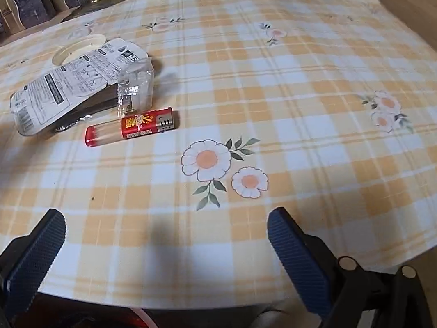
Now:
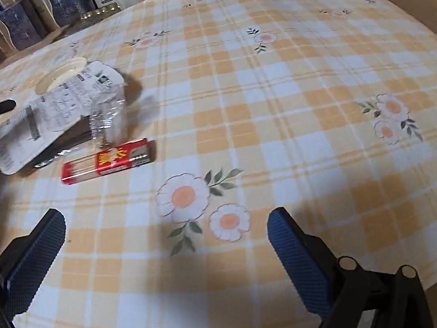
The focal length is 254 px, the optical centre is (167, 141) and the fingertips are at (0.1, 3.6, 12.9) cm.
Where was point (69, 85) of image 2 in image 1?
[90, 57]
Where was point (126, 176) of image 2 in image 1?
[151, 140]
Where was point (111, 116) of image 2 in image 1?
[138, 85]
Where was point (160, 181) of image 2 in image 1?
[184, 145]
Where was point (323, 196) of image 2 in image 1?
[329, 166]
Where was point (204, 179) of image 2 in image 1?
[225, 145]
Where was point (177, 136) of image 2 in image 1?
[198, 108]
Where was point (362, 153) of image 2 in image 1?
[361, 136]
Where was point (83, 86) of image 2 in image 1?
[106, 58]
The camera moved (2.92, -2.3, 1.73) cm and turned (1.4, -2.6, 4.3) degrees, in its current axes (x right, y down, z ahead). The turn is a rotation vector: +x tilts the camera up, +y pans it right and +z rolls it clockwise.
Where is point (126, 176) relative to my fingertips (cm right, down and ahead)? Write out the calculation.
Same point in image 1: (151, 140)
Lens distortion: small
Corrected for the turn = (151, 140) rotated by (-1.4, 2.6, -4.3) degrees = (163, 147)
Parallax in x = 163 − 126 = 37 px
Pixels from centre = 163 − 167 = -4 px
Depth = (focal length × move right − pixels from centre × move ahead) / parallax = (254 × 2.92 − (-4) × 1.73) / 37 = (741.68 − (-6.92)) / 37 = 748.6 / 37 = 20.2 cm
Right of the camera = (x − centre x) × depth / focal length = (126 − 167) × 20.2 / 254 = -3.3 cm
Down from the camera = (y − centre y) × depth / focal length = (176 − 141) × 20.2 / 254 = 2.8 cm
Offset = (right, down, depth) − fingertips = (-3.3, 2.8, 20.2) − (0.1, 3.6, 12.9) = (-3.4, -0.8, 7.3) cm
Between the fingers? no
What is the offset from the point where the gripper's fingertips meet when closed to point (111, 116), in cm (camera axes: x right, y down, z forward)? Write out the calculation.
Same point in image 1: (138, 85)
Lens distortion: small
Corrected for the turn = (138, 85) rotated by (-1.4, 2.6, -4.3) degrees = (146, 94)
Parallax in x = 146 − 111 = 35 px
Pixels from centre = 146 − 167 = -21 px
Depth = (focal length × move right − pixels from centre × move ahead) / parallax = (254 × 2.92 − (-21) × 1.73) / 35 = (741.68 − (-36.33)) / 35 = 778.01 / 35 = 22.2 cm
Right of the camera ≈ -5.0 cm
Down from the camera ≈ -2.3 cm
Offset = (right, down, depth) − fingertips = (-5.0, -2.3, 22.2) − (0.1, 3.6, 12.9) = (-5.1, -5.9, 9.3) cm
Between the fingers? no
